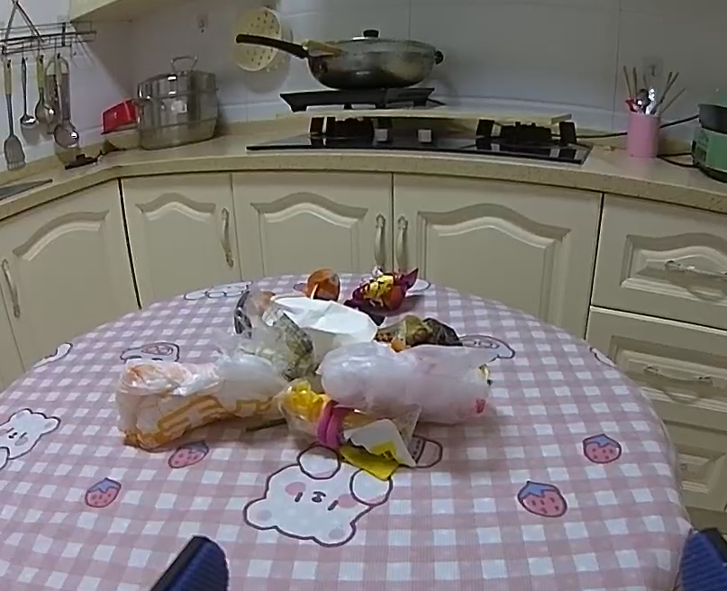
### Using depth, how far is pixel (613, 577) from pixel (568, 448)?
110 millimeters

### Using depth, how far is pixel (602, 245) from pixel (581, 254)?
43 millimeters

### Using depth, how far is pixel (499, 317) from pixel (425, 96)?
1051 millimeters

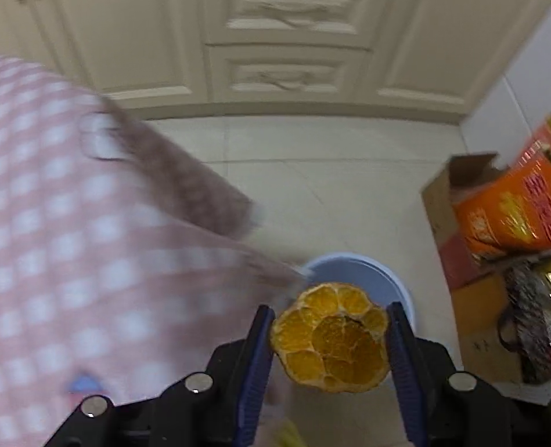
### Using depth, how far is pixel (542, 388) from pixel (373, 156)?
833 millimeters

### Using depth, how far is pixel (235, 420) from pixel (180, 132)?
1040 millimeters

### Using depth, how far is pixel (196, 135) from pixel (450, 389)?
1034 millimeters

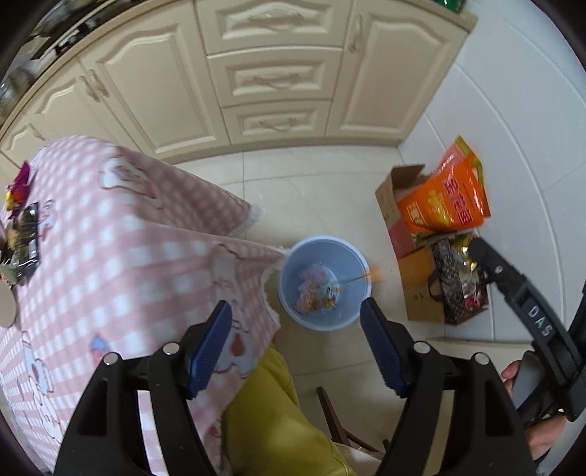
### Using depth, how far is pixel (456, 161) from pixel (390, 214)?
333 millimeters

### Using depth, how far is pixel (256, 55) from pixel (351, 174)?
640 millimeters

### Using depth, how far is pixel (138, 158) from pixel (311, 227)?
733 millimeters

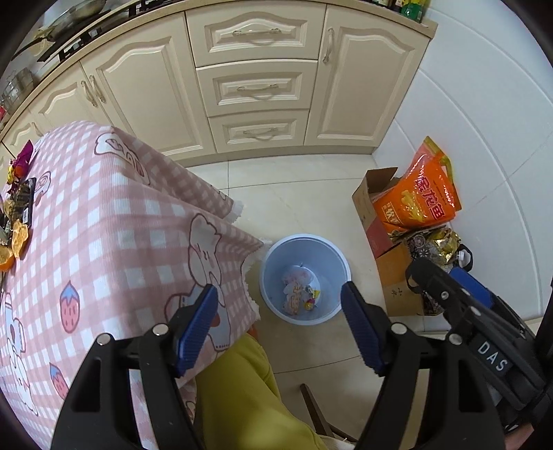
### Using depth, how far is pixel (290, 265) from pixel (444, 158)?
681 millimeters

### Using depth, how far is pixel (305, 130) from pixel (346, 73)?
323 millimeters

### Using depth, how far is pixel (295, 338) from pixel (190, 192)?
640 millimeters

